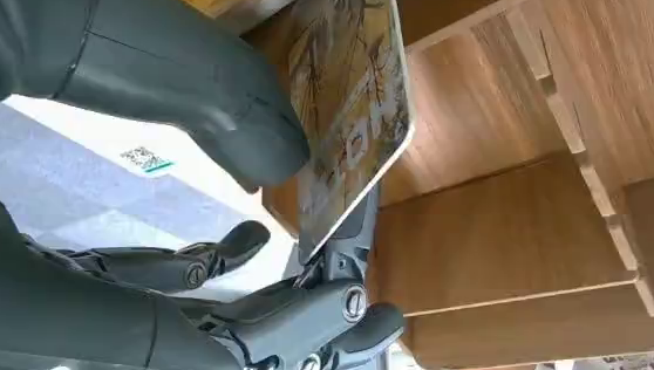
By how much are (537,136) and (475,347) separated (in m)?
0.104

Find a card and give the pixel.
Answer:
(349, 96)

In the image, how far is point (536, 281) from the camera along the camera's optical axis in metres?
0.209

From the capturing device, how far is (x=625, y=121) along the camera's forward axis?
0.208m

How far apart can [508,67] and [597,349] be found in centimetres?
12.4

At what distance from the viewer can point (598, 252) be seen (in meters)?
0.201

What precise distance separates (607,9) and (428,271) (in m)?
0.130

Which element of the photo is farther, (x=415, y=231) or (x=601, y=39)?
(x=415, y=231)

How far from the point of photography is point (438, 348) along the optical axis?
255mm

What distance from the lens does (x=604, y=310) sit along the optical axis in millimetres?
219

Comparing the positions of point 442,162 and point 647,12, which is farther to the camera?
point 442,162

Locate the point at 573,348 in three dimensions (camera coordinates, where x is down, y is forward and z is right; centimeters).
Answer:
(7.1, 22.0, 10.7)

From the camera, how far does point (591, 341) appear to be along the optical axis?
0.712ft

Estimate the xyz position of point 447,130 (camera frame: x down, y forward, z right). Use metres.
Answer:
(-0.024, 0.226, 0.053)

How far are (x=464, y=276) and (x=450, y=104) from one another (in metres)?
0.077

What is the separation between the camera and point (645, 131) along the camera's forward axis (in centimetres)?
21.1

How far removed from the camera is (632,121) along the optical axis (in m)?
0.208
